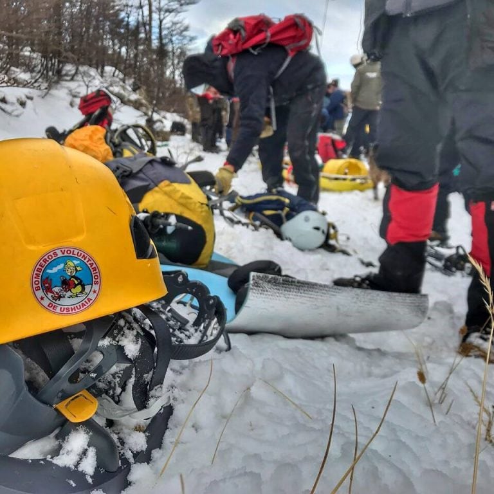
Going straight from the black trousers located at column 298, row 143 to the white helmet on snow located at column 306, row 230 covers 0.57 m.
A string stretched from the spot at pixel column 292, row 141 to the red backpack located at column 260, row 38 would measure 0.65 m.
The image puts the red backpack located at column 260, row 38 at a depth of 3.07 m.
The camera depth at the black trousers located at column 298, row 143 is 3.52 m.
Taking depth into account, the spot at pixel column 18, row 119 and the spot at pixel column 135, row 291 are 0.57 m apart.
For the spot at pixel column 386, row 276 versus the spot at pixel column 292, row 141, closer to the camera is the spot at pixel column 386, row 276.
